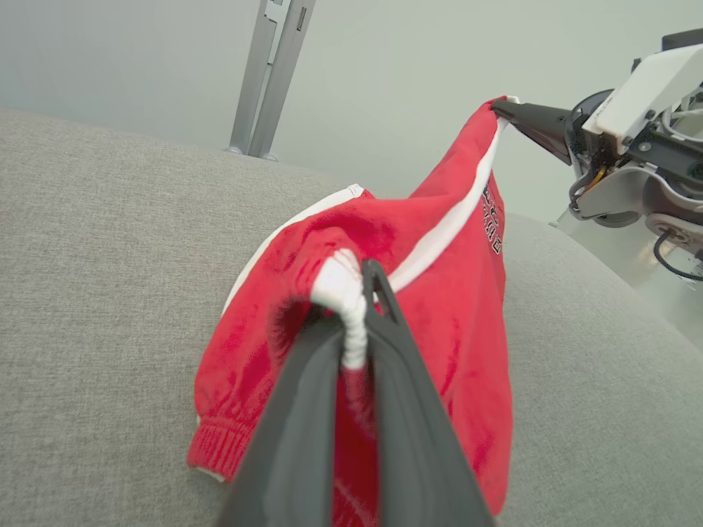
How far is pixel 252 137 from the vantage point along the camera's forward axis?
0.662 m

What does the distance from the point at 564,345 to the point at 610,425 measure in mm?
74

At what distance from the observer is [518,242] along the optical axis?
1.639 ft

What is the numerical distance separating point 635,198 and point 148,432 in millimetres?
289

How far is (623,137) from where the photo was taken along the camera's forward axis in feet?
0.626

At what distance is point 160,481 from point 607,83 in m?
1.100

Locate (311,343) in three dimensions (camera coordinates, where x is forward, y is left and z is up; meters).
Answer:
(0.075, 0.008, -0.017)

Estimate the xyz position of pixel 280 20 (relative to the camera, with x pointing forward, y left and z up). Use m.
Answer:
(0.548, 0.113, 0.388)

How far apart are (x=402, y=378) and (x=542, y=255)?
19.99 inches

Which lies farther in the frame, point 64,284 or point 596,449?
point 596,449

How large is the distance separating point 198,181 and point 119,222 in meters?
0.086

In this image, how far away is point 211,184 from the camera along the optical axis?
0.998ft

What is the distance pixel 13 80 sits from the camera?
0.479m

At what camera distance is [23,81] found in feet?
1.590

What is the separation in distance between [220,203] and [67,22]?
44.6 cm

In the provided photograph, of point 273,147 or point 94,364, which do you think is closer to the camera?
point 94,364

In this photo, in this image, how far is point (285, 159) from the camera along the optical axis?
710 mm

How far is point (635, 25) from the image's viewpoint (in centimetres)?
75.0

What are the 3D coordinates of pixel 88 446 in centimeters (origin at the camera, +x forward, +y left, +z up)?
(13.8, 10.5, -7.3)

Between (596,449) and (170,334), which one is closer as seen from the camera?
(170,334)

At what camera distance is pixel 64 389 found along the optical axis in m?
0.148

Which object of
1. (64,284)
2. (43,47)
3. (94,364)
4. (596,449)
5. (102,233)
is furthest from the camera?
(43,47)

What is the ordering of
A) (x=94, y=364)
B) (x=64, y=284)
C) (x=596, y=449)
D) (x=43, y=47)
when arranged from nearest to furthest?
(x=94, y=364) → (x=64, y=284) → (x=596, y=449) → (x=43, y=47)
